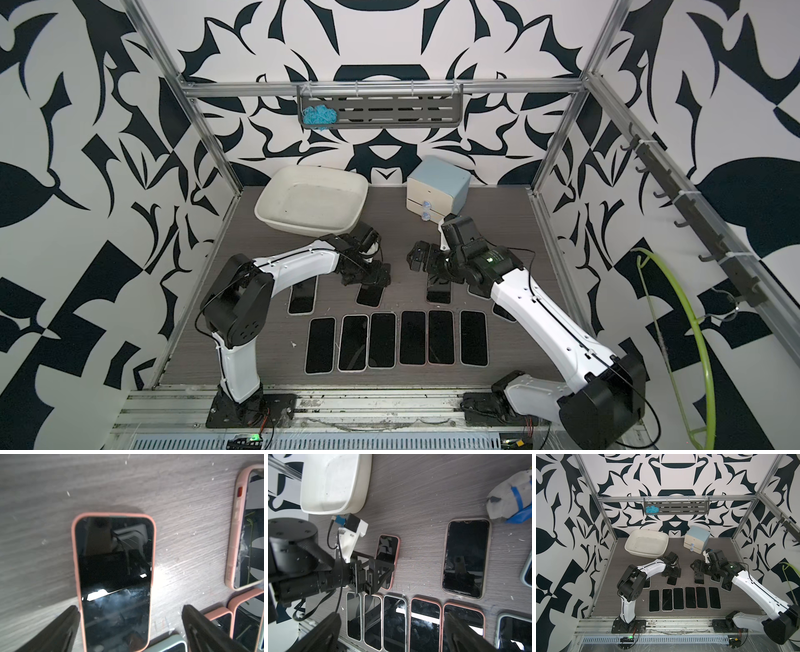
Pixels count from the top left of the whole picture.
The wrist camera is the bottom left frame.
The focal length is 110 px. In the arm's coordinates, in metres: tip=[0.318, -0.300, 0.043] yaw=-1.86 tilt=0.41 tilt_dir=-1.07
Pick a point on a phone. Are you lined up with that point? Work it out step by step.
Phone: pixel (114, 574)
Spot straight below the gripper: (122, 599)
Gap right in the image ≈ -0.008 m
Gap up in the image ≈ 0.026 m
Image right, in the arm's axes = (cos(yaw), sin(yaw)) = (cos(-1.86), sin(-1.86)) = (-0.285, -0.958)
Image up, in the arm's axes = (-sin(yaw), cos(yaw)) = (0.958, -0.285)
Move = gap right · image right + gap up · image up = -0.008 · (-0.285, -0.958) + 0.026 · (0.958, -0.285) = (0.027, 0.000) m
Goal = tip + move = (0.318, -0.300) + (0.027, 0.000) = (0.345, -0.300) m
Length of the move = √(0.027² + 0.000²) = 0.027 m
Lined up (within 0.02 m)? 0.027 ≥ 0.02, so no
